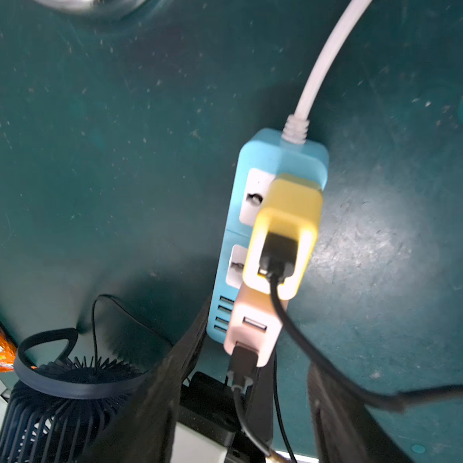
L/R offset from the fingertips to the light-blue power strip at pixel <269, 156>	1.7 centimetres right
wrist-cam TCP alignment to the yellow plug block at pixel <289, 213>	2.2 centimetres right; 4.4 centimetres up
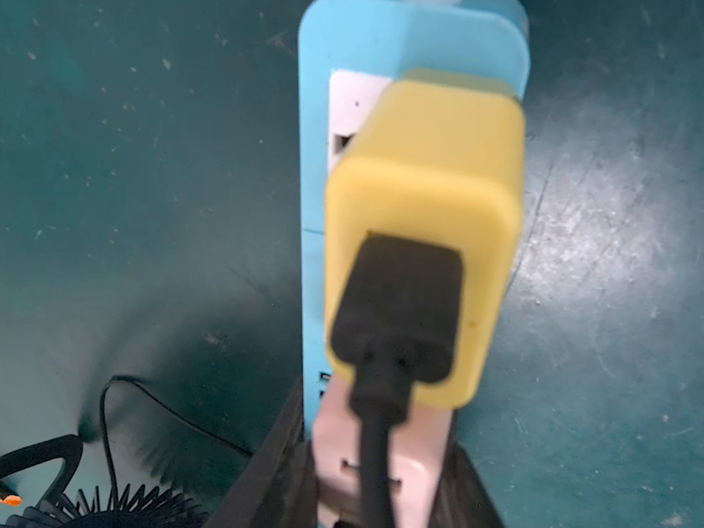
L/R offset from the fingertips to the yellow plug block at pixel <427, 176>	0.9 centimetres right
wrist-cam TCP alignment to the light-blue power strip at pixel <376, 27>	0.2 centimetres right; 8.3 centimetres up
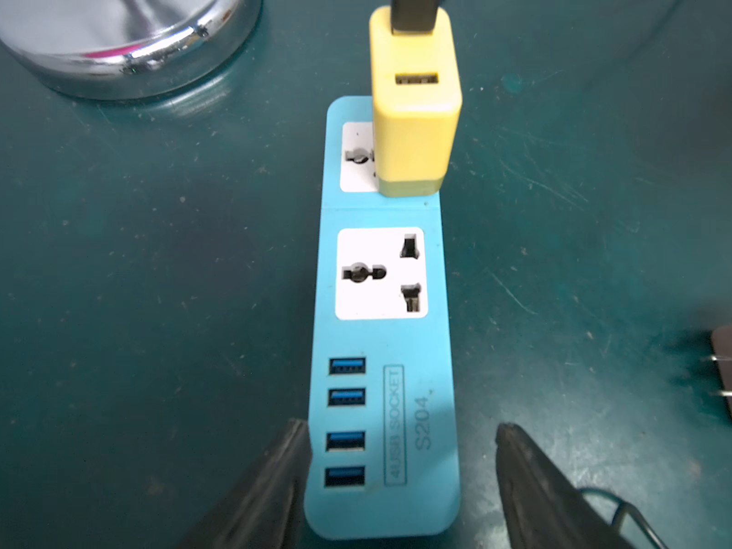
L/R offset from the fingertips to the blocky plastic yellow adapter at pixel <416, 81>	0.3 centimetres right
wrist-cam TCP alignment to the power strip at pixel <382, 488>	0.7 centimetres left; 0.4 centimetres down
